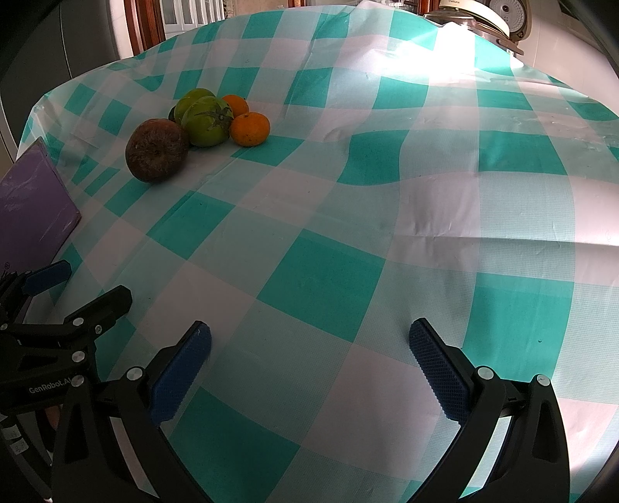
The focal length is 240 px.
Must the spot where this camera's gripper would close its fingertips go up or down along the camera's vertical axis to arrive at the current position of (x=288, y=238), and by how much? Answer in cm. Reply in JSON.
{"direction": "up", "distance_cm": 4.8}

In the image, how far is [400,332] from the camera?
0.11m

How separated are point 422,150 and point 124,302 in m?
0.22

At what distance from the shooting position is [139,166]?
162mm

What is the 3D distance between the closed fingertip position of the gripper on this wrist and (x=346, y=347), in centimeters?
2.7

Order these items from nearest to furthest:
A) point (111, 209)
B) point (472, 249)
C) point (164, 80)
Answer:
point (472, 249) → point (111, 209) → point (164, 80)

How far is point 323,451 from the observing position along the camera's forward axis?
0.259 feet

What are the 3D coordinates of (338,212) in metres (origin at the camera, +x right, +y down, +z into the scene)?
(0.018, -0.030, 0.161)

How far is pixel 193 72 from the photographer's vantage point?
26.4 cm

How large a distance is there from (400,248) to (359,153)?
9.3 cm

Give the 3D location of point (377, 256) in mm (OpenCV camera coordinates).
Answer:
(39, 0, 138)

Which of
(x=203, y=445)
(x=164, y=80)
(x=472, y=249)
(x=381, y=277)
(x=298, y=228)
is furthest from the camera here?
(x=164, y=80)

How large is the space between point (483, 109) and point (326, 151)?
0.15 meters

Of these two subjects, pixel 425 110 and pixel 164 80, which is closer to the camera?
pixel 425 110

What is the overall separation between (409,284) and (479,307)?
0.138ft

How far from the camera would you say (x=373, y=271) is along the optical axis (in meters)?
0.13

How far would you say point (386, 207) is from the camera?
0.15m

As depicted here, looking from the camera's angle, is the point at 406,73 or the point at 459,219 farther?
the point at 406,73

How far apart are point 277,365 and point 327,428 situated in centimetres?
3.9

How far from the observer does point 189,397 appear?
0.301 feet

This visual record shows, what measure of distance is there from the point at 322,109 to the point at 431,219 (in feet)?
0.63

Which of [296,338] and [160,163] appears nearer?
[296,338]

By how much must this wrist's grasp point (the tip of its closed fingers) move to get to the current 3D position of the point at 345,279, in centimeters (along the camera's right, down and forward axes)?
(1.8, -2.4, 0.2)

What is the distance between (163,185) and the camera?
0.19 metres

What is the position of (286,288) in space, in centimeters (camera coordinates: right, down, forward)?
(-1.4, 1.7, 12.9)

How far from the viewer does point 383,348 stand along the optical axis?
0.350 feet

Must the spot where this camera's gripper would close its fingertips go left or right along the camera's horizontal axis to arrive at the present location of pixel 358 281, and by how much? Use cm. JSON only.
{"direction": "right", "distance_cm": 2.5}
